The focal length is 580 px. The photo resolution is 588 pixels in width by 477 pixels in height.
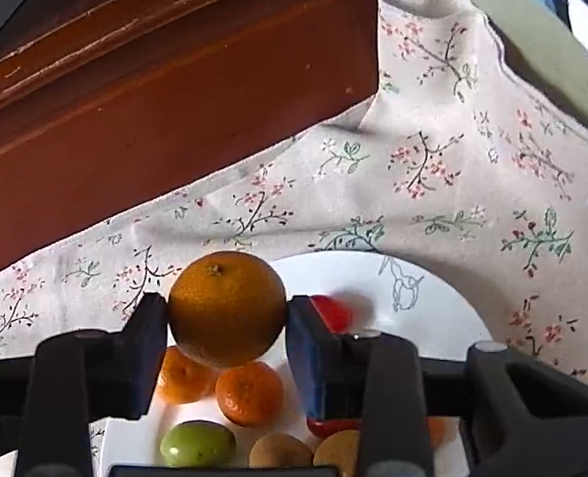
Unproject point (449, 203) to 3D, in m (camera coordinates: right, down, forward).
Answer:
(0.093, -0.020, 0.341)

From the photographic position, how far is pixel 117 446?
0.949ft

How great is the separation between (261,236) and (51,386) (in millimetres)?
296

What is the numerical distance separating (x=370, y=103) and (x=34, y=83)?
22.9cm

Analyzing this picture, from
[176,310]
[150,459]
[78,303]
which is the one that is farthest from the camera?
[78,303]

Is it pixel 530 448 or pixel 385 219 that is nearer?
pixel 530 448

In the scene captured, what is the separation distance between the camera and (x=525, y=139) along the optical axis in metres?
0.275

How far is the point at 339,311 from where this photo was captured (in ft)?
0.979

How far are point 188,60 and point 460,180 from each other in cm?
18.8

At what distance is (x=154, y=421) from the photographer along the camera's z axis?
0.299 m

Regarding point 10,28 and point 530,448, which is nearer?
point 530,448

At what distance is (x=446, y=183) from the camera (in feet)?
1.148

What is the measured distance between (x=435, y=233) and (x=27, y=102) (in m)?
0.271

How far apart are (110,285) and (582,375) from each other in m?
0.301

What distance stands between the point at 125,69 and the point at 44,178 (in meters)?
0.107

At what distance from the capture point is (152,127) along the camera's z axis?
1.268ft

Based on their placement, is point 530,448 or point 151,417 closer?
point 530,448

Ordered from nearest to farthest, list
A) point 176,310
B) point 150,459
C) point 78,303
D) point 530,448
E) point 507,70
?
point 530,448
point 176,310
point 507,70
point 150,459
point 78,303

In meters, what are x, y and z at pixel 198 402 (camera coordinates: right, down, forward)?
(-0.049, 0.089, 0.303)

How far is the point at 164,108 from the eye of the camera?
37.8 cm

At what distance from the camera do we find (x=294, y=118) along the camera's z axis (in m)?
0.405

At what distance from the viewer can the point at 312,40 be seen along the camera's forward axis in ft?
1.203

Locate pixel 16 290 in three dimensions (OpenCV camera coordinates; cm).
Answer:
(-21.5, 4.5, 42.0)
